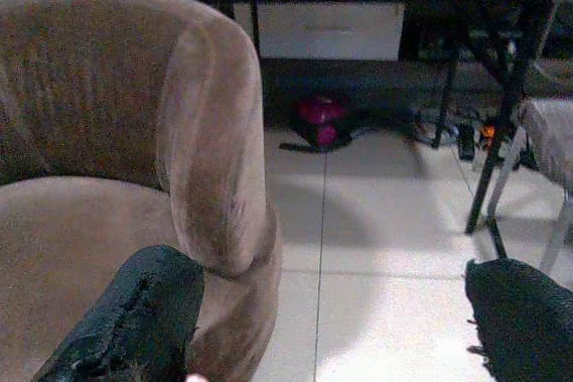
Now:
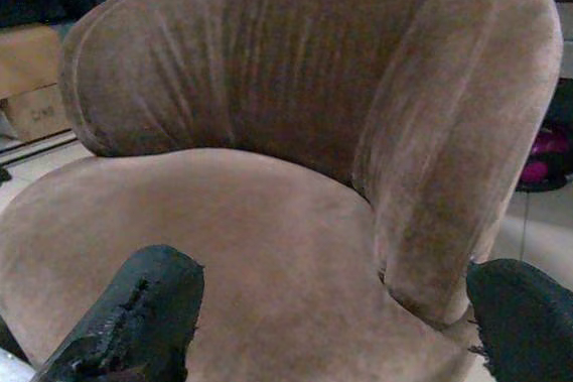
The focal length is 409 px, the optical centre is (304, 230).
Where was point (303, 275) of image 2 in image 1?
hidden
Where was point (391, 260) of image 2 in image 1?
[186, 244]
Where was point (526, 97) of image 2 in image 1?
[233, 129]
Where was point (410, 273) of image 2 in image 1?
[198, 250]
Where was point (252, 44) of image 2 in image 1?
[42, 86]
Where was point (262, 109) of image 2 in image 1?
[68, 140]
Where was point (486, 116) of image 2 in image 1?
[212, 145]
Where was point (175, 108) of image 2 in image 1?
out of view
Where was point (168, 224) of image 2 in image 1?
[7, 259]
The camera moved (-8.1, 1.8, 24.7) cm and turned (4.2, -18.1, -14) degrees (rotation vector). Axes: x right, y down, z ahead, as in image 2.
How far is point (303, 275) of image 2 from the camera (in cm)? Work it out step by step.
In image 1: hidden, so can't triangulate
Estimated depth ~ 49.4 cm
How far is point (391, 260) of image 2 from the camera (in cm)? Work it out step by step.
In image 1: (186, 244)
Lens distortion: small
With the camera's turn undone = (186, 244) rotated by (-4.2, 18.1, 14) degrees = (314, 260)
Disparity in x = 314 - 391 = -77 px
Pixels from centre = 314 - 304 = 10 px
Depth = (focal length * move right - pixels from centre * move ahead) / disparity = (409 * (-8.1) - 10 * 24.7) / (-77) = (-3312.9 - 247) / (-77) = -3559.9 / (-77) = 46.2 cm
